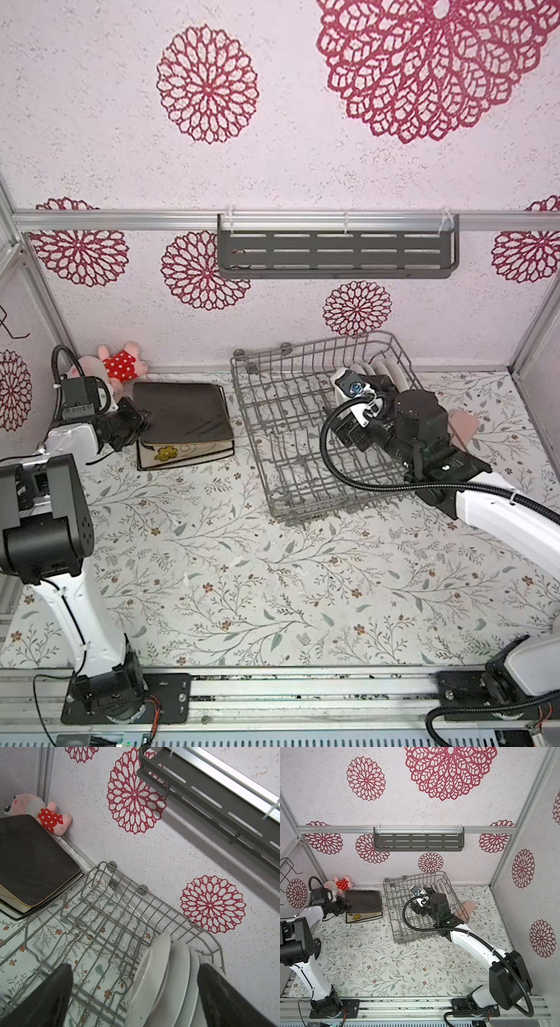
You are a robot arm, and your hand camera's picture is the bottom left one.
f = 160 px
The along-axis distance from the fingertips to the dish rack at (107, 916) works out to 30.9 cm.
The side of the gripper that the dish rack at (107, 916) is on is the left.
